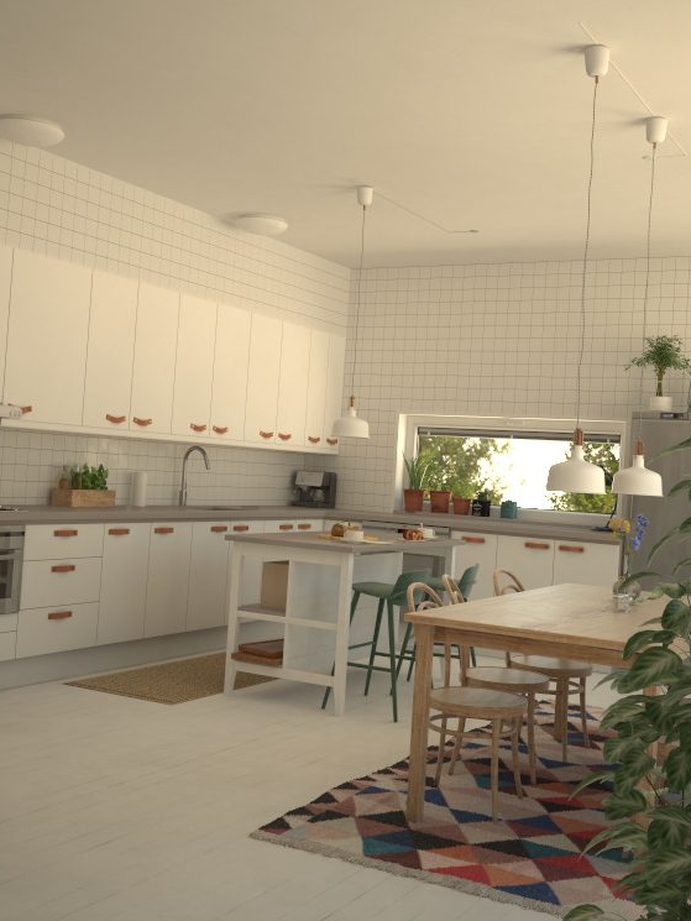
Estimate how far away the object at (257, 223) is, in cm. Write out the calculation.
Endpoints: (235, 219), (287, 228)
True span ≈ 35.6 cm
Span in the image = √((287 - 235)² + (228 - 219)²) = 53 px
Focal length ≈ 1100 px
Distance from the camera = focal length · true span / span in the image = 1100 · 35.6 / 53 = 738.9 cm
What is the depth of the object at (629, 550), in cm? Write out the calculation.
Endpoints: (639, 514), (629, 606)
True span ≈ 39.4 cm
Span in the image = √((639 - 629)² + (606 - 514)²) = 93 px
Distance from the camera = focal length · true span / span in the image = 1100 · 39.4 / 93 = 466.0 cm
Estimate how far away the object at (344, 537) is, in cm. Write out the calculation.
Endpoints: (317, 535), (377, 537)
True span ≈ 33.5 cm
Span in the image = √((377 - 317)² + (537 - 535)²) = 60 px
Distance from the camera = focal length · true span / span in the image = 1100 · 33.5 / 60 = 614.2 cm
